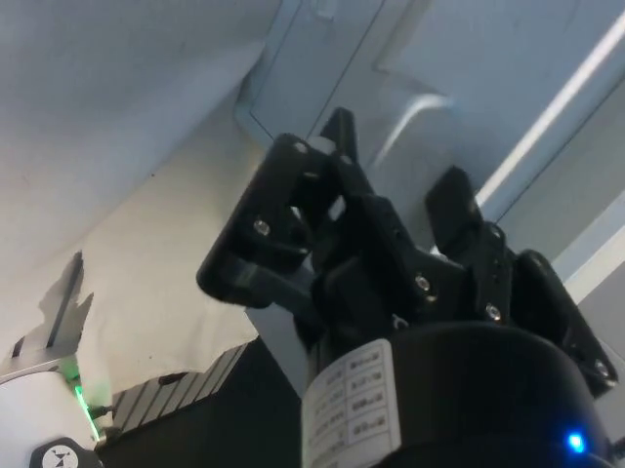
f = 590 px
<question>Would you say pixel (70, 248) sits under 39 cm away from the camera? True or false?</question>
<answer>false</answer>
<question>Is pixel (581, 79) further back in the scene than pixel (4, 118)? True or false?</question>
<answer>false</answer>
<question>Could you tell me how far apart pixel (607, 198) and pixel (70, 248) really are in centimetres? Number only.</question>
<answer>47.4</answer>
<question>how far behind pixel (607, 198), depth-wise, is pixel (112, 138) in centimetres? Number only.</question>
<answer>14.7</answer>
